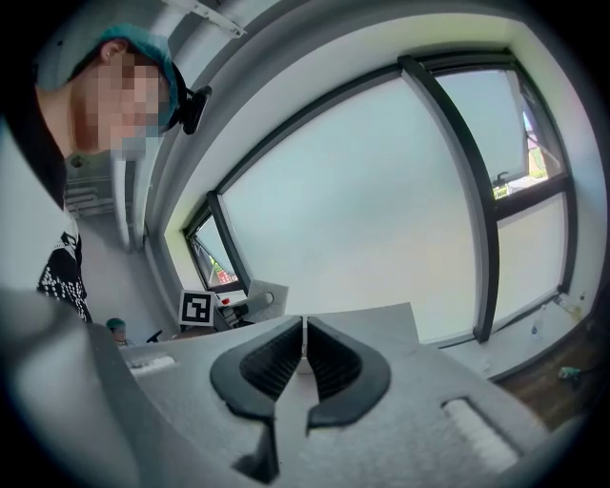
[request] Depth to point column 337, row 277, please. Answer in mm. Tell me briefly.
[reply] Approximately 886mm.
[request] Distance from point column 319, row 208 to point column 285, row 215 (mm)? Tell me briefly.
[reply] It comes to 246mm.
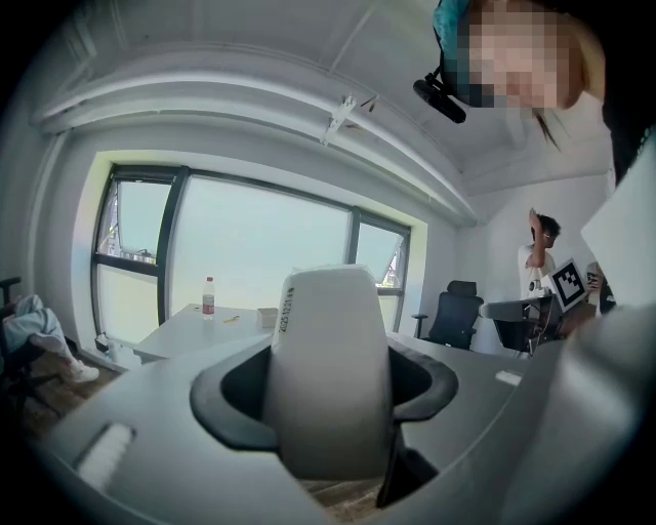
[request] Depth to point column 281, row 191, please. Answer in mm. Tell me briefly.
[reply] Approximately 1293mm.
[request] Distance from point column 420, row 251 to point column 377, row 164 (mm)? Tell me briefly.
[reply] It comes to 1196mm.
